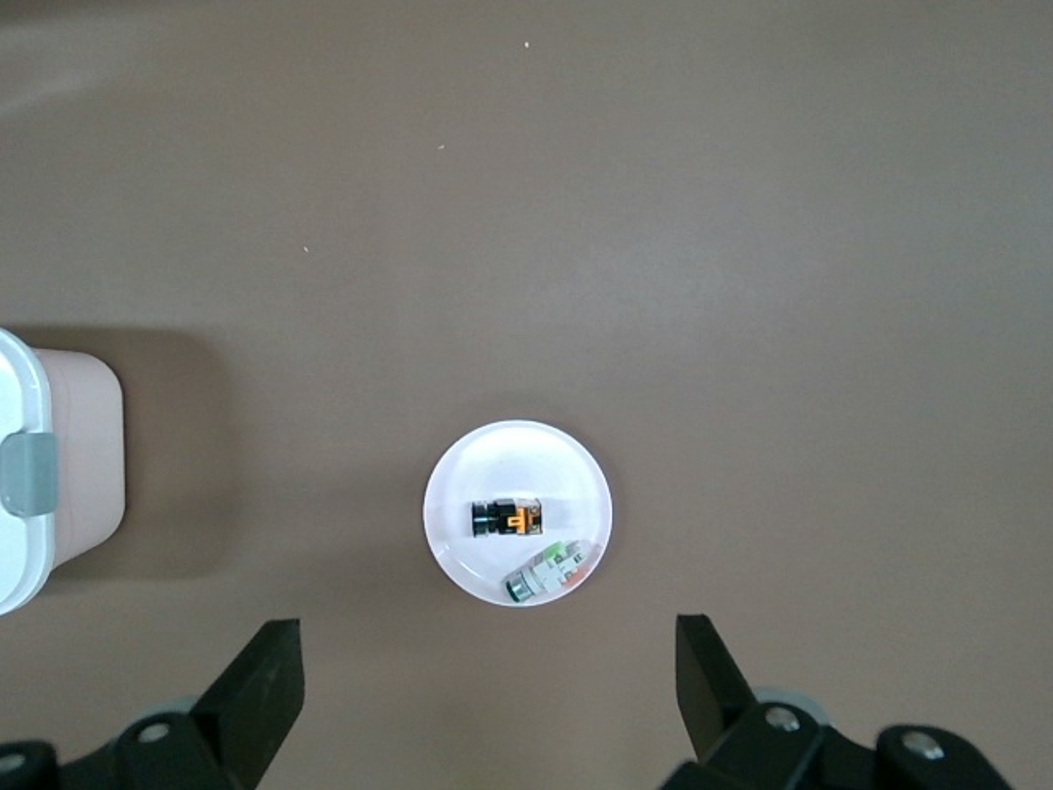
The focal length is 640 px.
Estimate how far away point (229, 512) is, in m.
0.648
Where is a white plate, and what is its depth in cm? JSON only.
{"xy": [520, 460], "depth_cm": 63.5}
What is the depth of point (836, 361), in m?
0.624
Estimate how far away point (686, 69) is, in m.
0.614
